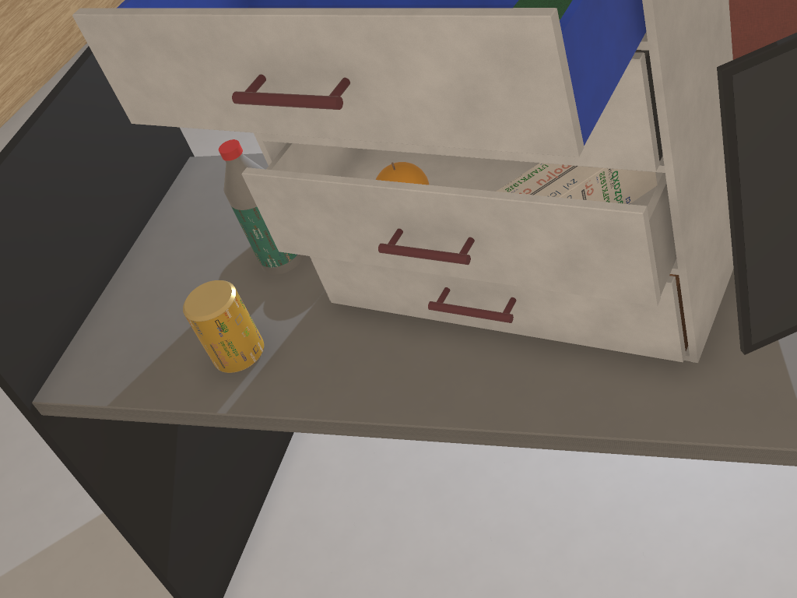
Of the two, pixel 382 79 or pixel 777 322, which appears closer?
pixel 382 79

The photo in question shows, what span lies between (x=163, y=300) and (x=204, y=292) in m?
0.218

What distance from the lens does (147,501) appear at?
1726 millimetres

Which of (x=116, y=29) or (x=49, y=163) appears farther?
(x=49, y=163)

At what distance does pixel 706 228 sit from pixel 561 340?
22.3cm

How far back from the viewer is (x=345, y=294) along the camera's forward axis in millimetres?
1403

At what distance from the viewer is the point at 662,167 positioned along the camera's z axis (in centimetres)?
101.3

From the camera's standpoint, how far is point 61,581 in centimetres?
207.9

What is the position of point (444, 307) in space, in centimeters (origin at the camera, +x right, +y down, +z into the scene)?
(5.5, 1.0, 126.5)

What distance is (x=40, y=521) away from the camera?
7.254 ft

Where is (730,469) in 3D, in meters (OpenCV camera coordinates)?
(0.585, 0.300, 1.837)

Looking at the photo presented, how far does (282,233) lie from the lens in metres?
1.282

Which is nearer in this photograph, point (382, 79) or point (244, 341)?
point (382, 79)

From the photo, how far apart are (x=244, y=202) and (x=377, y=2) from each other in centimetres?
42.4

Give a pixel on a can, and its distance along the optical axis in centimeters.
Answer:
(223, 326), 134.3 centimeters

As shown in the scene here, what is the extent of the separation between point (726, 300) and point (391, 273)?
0.410 m

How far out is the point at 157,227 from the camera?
5.578 feet

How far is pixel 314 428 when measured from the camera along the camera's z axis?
1.315 metres
